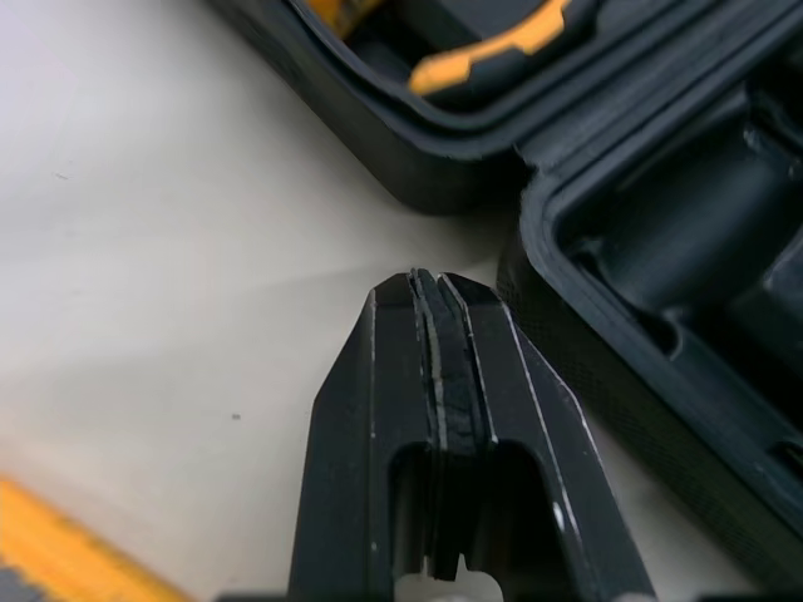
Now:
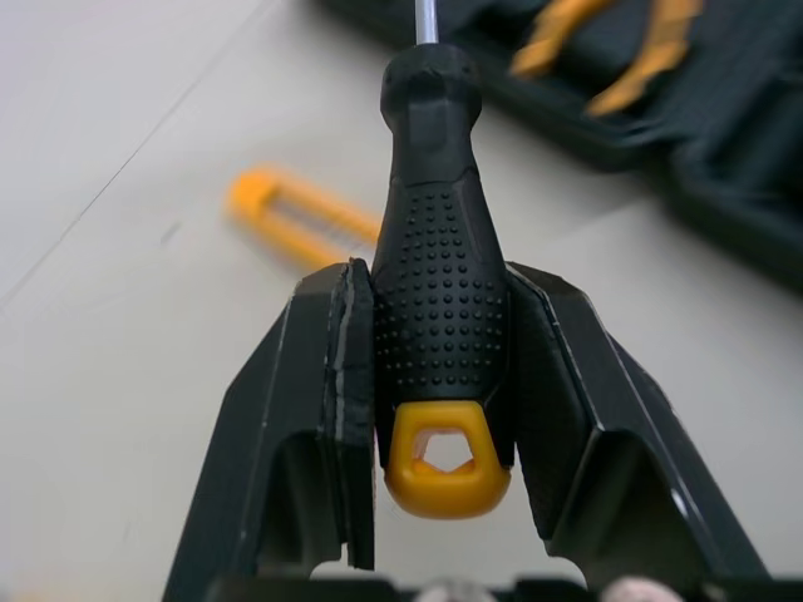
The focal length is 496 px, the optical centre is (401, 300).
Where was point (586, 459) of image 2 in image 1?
on the gripper
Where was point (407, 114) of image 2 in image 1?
moved
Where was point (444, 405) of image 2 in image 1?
moved
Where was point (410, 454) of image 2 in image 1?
moved
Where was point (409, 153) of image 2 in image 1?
moved
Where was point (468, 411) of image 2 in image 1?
moved
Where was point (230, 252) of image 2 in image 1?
out of view
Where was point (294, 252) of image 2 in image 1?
out of view
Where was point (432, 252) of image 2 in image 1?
moved
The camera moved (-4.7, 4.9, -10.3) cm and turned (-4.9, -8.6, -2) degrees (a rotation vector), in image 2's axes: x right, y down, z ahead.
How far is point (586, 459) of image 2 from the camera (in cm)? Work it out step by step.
Match in image 1: it moves with the camera, so can't triangulate
Depth ≈ 5.8 cm
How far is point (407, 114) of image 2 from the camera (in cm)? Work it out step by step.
Match in image 1: it moved, so can't triangulate
Depth ≈ 9.4 cm
